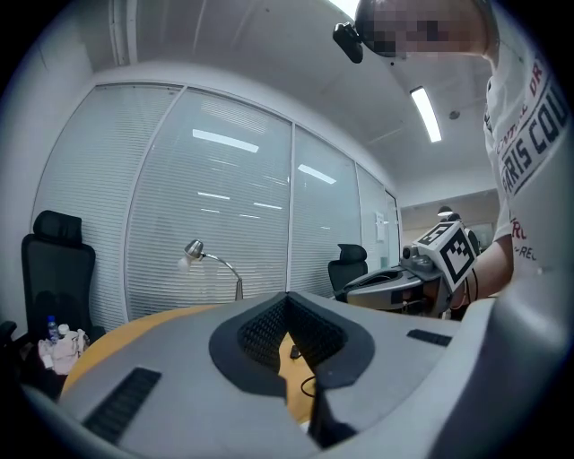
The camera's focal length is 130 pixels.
How far is the spot at (178, 221) from where the picture was taken? Tell me briefly.
=> About 67.3 centimetres.
Is the spot at (200, 120) in excess of 35 centimetres from the lens? (yes/no)
=> Yes.
Estimate the camera's range to the lamp @ (195, 249). Tell me briefly.
=> Its depth is about 40.2 centimetres.
Which has the larger distance to the camera, the spot at (279, 155) or the spot at (329, 307)? Tell me briefly.
=> The spot at (279, 155), by depth.
the depth at the spot at (317, 281)? Tell me briefly.
=> Its depth is about 114.5 centimetres.
quick check: the spot at (404, 169) or the spot at (219, 188) closer to cam? Tell me briefly.
=> I'd say the spot at (219, 188).
In three-dimensional space, how far apart are the lamp @ (195, 249) and the spot at (404, 169)? Tell me briefly.
=> I get 457.8 centimetres.
